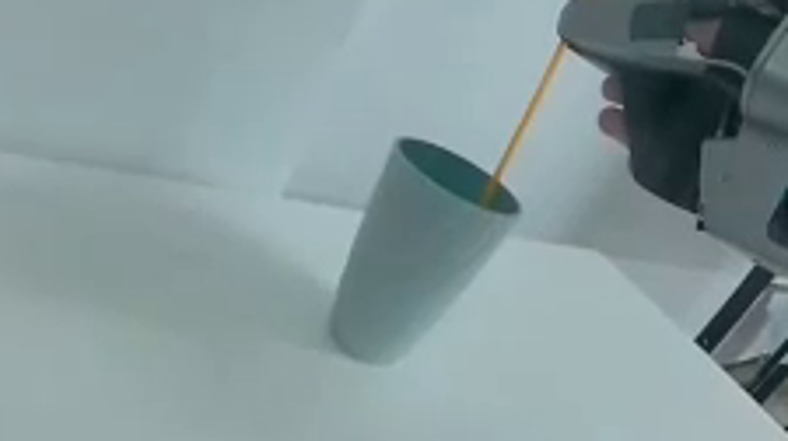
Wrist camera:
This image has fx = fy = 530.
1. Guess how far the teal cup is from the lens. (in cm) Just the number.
27.3
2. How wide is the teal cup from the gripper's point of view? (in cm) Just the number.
6.7
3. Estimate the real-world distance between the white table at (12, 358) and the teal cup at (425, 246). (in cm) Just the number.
20.1
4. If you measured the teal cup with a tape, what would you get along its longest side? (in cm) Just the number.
13.2
